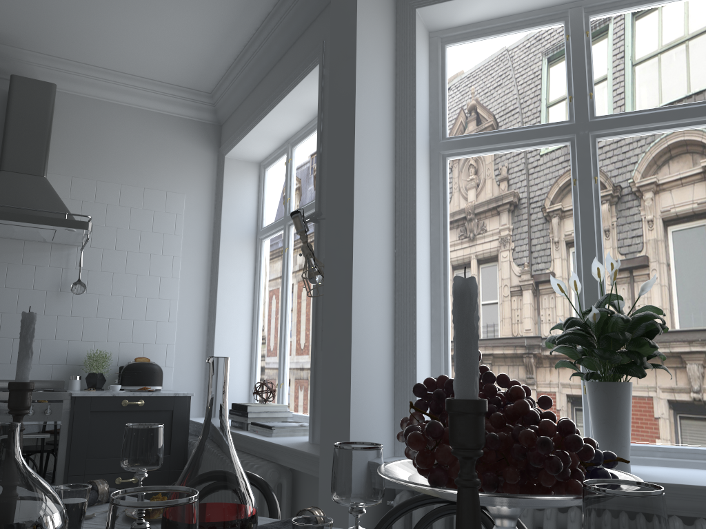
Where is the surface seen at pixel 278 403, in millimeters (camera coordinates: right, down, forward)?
(-463, 873, 3823)

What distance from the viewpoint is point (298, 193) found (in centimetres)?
436

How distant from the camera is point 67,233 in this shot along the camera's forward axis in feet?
13.0

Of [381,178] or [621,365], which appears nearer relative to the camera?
[621,365]

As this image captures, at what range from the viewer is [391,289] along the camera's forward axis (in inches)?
104

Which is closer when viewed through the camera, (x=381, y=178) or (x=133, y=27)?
(x=381, y=178)

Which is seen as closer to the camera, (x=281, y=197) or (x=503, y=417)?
(x=503, y=417)

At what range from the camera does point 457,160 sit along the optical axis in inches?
116

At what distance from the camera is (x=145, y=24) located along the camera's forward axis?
12.8 feet

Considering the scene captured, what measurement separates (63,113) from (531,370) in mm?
3720

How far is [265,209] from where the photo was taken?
4.92 meters

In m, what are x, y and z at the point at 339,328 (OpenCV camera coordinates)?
(-0.05, 0.25, 2.35)

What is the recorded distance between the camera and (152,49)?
4210mm

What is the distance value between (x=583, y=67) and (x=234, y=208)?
2.93 meters

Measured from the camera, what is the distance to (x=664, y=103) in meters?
2.62

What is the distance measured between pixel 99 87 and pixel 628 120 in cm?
365

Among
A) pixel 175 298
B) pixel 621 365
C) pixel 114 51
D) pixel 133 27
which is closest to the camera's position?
pixel 621 365

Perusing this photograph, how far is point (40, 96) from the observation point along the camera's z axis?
407cm

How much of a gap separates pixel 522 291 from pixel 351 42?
1.30 meters

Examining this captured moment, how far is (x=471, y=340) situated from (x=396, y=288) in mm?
2006

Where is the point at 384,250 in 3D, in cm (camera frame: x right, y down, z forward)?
(13, -6, 260)

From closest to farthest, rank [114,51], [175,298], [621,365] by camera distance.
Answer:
[621,365], [114,51], [175,298]

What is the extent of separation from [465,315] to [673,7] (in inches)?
105
